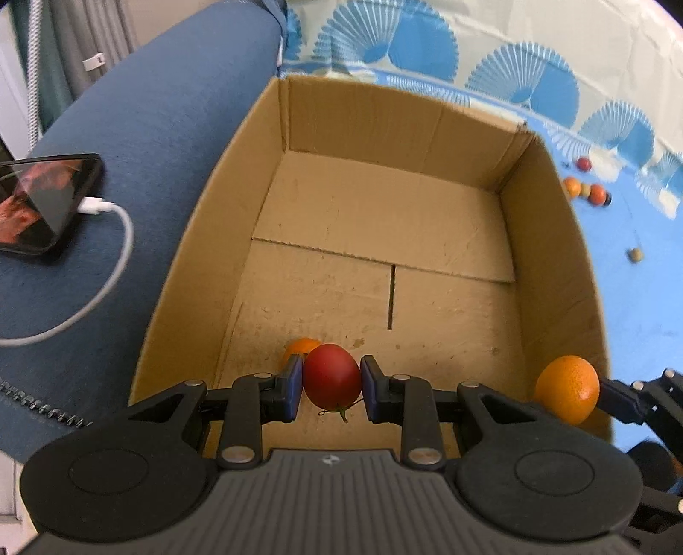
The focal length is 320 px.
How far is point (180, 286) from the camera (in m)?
0.171
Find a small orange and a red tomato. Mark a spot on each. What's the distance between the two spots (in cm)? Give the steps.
Small orange: pixel (299, 343), depth ≈ 22.3 cm
Red tomato: pixel (331, 370), depth ≈ 13.1 cm
Gap in the image plane ≈ 2.4 cm
Depth gap = 22.3 - 13.1 = 9.2 cm
Distance = sqrt(gap in the image plane^2 + depth gap^2) = sqrt(2.4^2 + 9.2^2) = 9.5 cm
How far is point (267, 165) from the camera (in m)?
0.298
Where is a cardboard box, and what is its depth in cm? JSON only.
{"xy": [409, 230], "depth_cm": 31.4}
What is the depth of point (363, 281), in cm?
28.5
